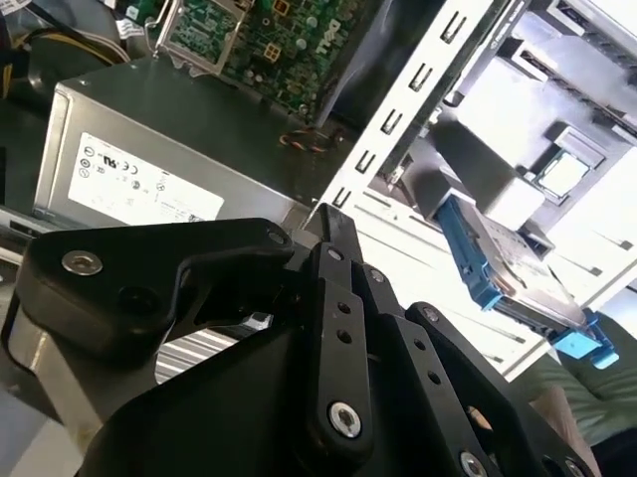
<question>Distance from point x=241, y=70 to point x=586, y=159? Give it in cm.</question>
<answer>31.1 centimeters</answer>
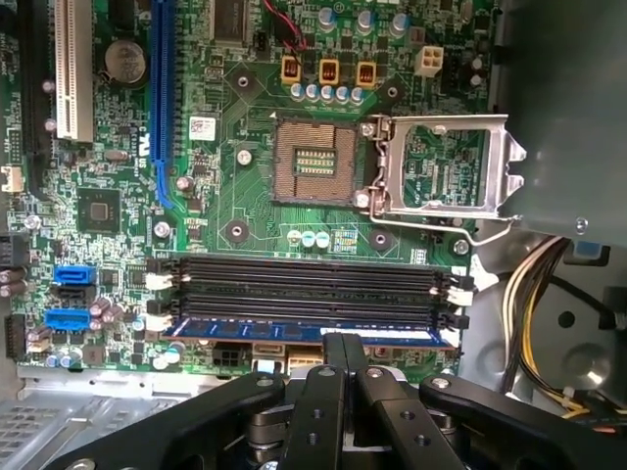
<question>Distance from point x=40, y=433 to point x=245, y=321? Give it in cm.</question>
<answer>11.3 centimeters</answer>
